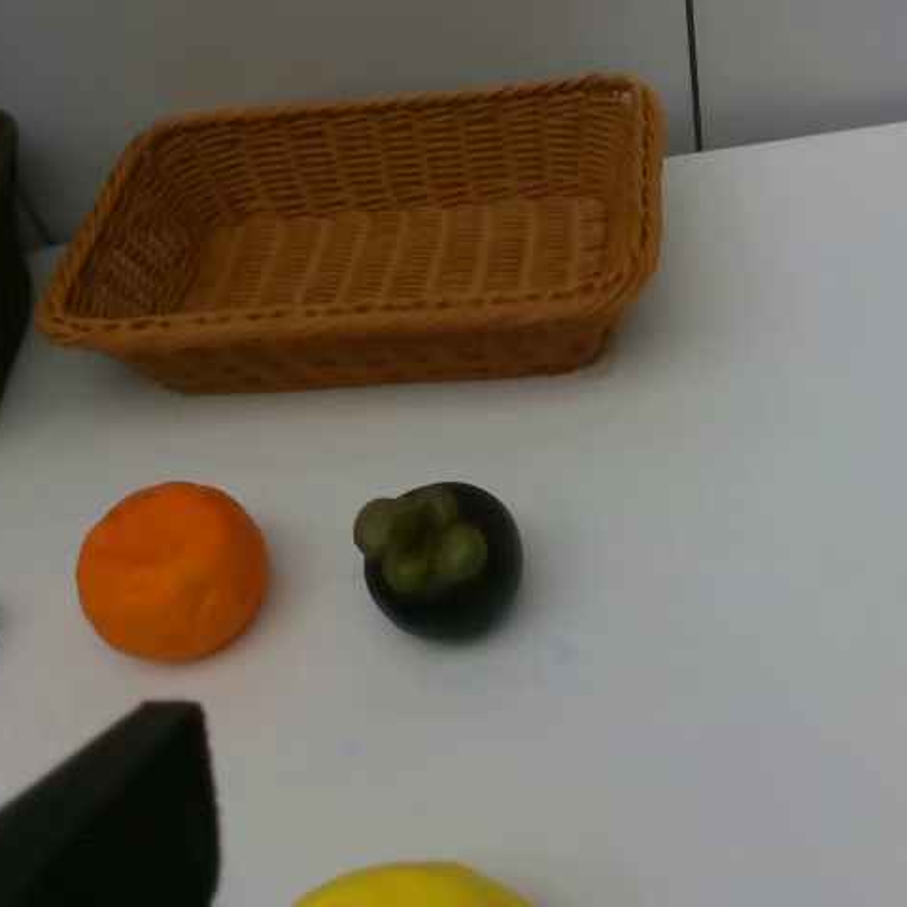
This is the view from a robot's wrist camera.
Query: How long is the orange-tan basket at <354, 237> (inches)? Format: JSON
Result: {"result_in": 11.5}
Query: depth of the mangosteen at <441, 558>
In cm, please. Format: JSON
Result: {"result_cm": 42.1}
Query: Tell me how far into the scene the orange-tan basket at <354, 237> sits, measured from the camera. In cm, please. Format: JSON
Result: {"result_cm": 66.7}
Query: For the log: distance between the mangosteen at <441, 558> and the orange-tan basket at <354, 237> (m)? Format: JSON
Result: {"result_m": 0.307}
